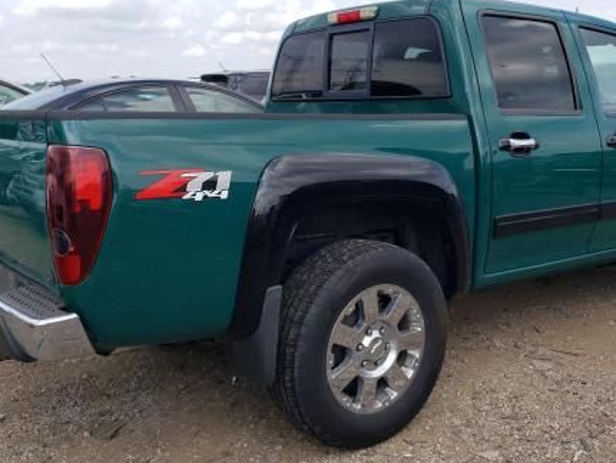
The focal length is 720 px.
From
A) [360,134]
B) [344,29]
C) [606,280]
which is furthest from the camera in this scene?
[606,280]

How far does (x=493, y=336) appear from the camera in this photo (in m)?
4.06

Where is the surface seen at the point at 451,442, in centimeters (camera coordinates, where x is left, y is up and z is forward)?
(-58, -86, 288)

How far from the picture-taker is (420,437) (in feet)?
9.59

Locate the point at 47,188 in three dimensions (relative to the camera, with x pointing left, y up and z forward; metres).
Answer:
(0.78, 0.13, 2.23)

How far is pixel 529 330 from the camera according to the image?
4147mm

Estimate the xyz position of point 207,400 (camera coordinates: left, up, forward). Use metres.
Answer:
(0.46, -0.77, 3.34)

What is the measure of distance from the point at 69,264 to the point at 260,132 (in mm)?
743

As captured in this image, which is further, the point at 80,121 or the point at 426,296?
the point at 426,296

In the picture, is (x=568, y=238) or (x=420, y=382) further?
(x=568, y=238)

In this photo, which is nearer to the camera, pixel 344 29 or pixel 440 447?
pixel 440 447

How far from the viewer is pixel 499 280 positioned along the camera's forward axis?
3.40 metres

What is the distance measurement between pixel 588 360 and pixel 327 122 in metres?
2.03

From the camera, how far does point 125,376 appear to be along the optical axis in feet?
11.9

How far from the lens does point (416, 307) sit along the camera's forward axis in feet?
9.46

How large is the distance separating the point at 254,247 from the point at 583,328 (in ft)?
8.34

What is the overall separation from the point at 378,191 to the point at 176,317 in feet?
2.99

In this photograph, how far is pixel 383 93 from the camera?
11.8ft

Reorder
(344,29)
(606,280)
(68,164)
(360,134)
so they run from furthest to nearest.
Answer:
(606,280) > (344,29) > (360,134) > (68,164)

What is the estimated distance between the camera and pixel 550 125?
3.41 meters

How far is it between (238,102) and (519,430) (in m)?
5.05

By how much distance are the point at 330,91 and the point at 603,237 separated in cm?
171

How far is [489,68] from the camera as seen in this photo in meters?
3.28
